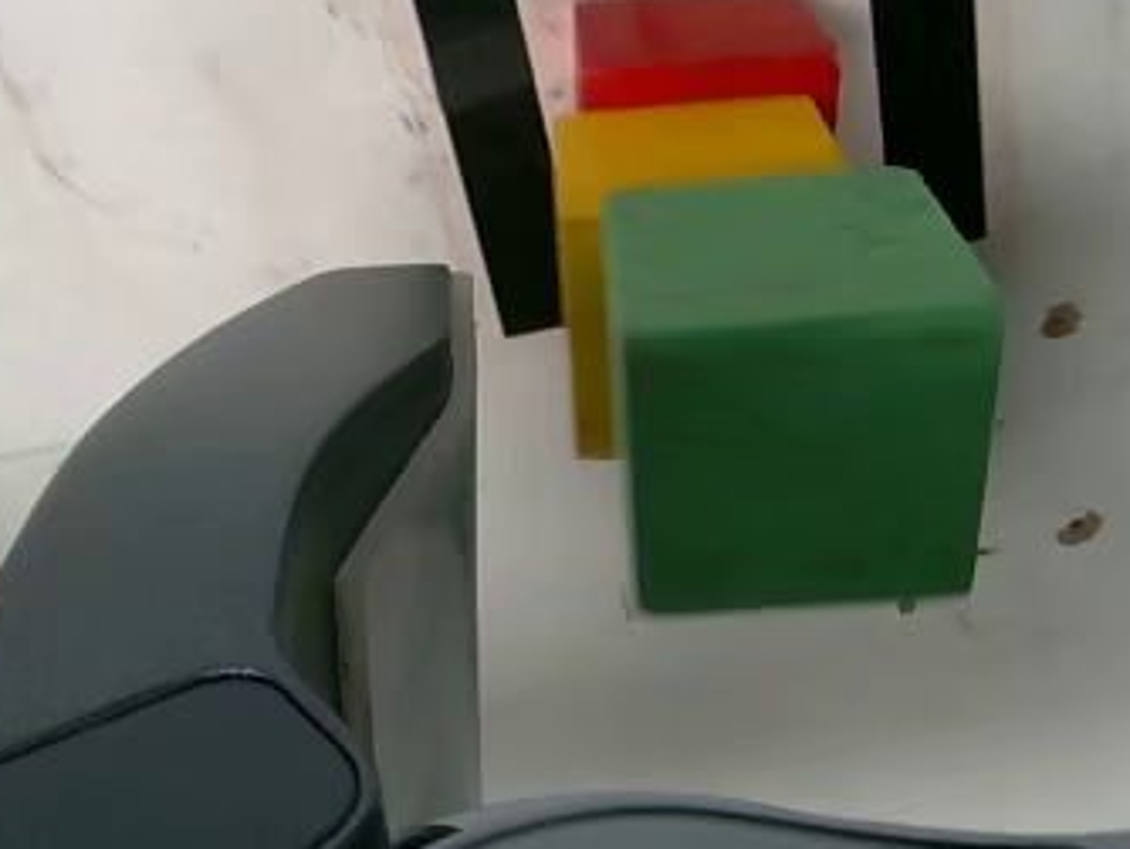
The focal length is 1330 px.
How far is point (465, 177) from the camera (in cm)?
24.8
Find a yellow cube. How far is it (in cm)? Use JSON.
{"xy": [756, 143], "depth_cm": 17.6}
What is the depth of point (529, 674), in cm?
31.8
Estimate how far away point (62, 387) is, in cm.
28.2
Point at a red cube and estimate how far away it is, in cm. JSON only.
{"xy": [712, 42], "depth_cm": 20.1}
